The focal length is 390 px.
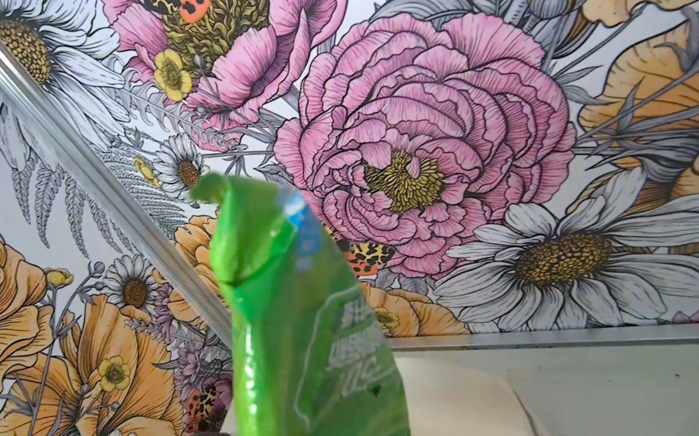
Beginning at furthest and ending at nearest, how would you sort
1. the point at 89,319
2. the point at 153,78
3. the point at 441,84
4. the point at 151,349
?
the point at 151,349 > the point at 89,319 > the point at 153,78 > the point at 441,84

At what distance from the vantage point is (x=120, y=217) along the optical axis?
0.656 m

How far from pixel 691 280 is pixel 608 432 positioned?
201mm

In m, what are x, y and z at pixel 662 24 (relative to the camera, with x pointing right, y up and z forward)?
(0.255, 0.150, 0.412)

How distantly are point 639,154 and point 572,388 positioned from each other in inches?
11.40

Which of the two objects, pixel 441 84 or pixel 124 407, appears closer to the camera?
pixel 441 84

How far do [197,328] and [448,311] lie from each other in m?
0.506

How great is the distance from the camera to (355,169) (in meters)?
0.549

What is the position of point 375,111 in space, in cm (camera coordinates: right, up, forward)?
(2.5, 11.7, 49.7)

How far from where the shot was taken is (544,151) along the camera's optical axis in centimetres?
49.4

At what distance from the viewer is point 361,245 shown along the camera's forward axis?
0.633m

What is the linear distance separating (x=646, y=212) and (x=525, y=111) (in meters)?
0.181

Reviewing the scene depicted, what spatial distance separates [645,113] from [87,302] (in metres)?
0.763

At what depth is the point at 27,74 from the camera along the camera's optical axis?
53.6 cm

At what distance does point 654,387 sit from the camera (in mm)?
546

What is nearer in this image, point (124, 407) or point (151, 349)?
point (124, 407)

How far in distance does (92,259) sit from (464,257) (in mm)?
609

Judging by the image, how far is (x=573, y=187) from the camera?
513 millimetres

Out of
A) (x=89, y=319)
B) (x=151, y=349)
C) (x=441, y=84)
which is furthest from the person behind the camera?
(x=151, y=349)

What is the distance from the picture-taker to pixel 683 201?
502mm

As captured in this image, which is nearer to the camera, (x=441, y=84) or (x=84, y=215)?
(x=441, y=84)

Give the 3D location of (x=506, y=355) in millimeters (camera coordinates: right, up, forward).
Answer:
(232, -201, 639)

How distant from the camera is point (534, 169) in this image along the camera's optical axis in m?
0.508
